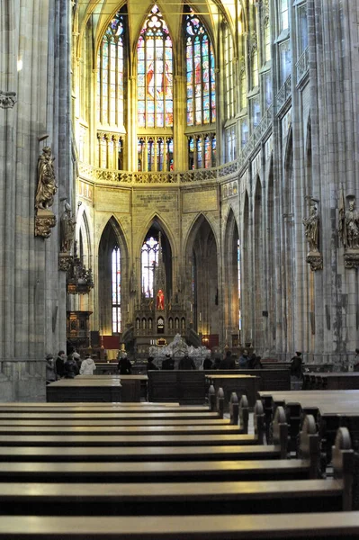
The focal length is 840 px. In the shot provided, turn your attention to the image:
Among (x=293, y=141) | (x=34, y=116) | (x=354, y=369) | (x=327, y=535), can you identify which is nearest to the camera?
(x=327, y=535)

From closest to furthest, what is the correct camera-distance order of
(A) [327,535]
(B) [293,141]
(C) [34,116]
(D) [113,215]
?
(A) [327,535] → (C) [34,116] → (B) [293,141] → (D) [113,215]

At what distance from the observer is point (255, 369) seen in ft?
80.5

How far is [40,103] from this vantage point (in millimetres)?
19531

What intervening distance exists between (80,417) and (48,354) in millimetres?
14773

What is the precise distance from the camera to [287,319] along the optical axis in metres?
35.6

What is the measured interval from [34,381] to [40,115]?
6.06 meters

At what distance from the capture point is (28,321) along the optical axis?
732 inches

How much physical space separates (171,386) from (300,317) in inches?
333

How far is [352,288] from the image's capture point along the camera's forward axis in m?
25.2

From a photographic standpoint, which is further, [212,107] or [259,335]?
[212,107]

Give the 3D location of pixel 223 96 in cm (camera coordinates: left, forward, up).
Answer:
(-267, 5106, 1047)

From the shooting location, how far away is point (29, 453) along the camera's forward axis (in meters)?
5.20

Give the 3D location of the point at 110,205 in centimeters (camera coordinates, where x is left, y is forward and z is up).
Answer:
(412, 5022, 382)

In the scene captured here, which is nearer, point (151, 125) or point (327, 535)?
point (327, 535)

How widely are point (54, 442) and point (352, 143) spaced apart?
21.6 metres

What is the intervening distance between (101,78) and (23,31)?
3340cm

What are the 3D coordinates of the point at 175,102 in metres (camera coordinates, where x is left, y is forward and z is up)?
(0.23, 52.88, 10.50)

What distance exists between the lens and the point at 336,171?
25.9m

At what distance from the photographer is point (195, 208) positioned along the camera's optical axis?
50.6 metres

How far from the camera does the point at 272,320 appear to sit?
38562 mm

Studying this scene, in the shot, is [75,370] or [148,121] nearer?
[75,370]

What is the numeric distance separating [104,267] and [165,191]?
6116 millimetres
